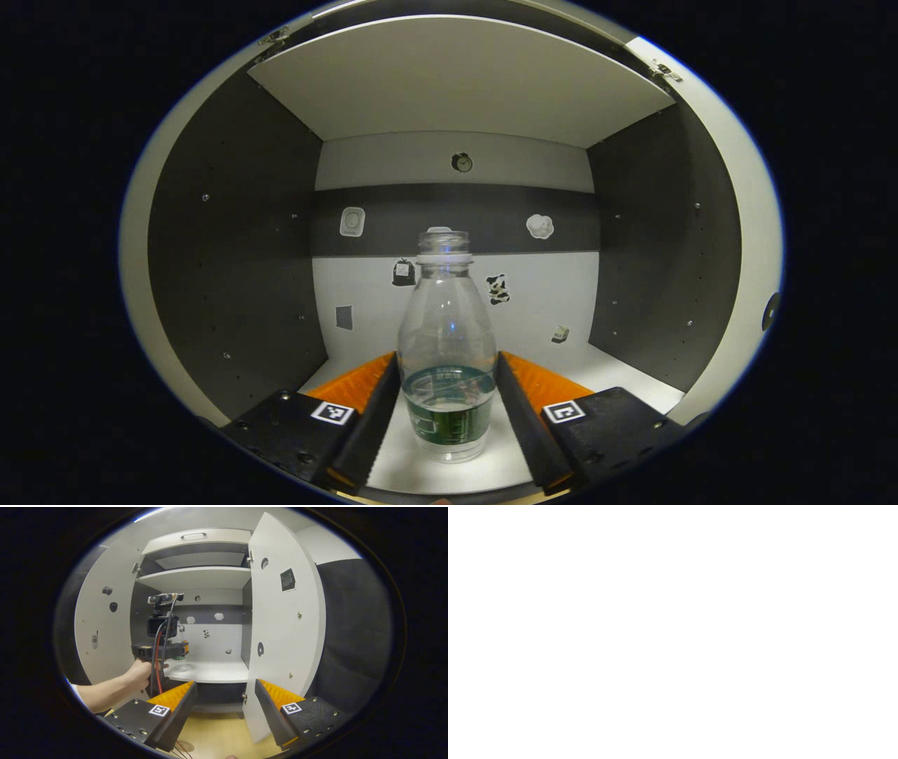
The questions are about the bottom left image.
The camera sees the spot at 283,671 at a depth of 17 centimetres.
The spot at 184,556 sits 41 centimetres from the camera.
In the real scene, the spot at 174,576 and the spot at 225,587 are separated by 31 centimetres, point to point.
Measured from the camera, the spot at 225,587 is 60 centimetres away.
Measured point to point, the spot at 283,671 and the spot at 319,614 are 13 centimetres apart.
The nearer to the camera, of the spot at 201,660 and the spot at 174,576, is the spot at 174,576.
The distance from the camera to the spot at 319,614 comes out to 10 centimetres.
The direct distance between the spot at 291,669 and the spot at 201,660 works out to 49 centimetres.
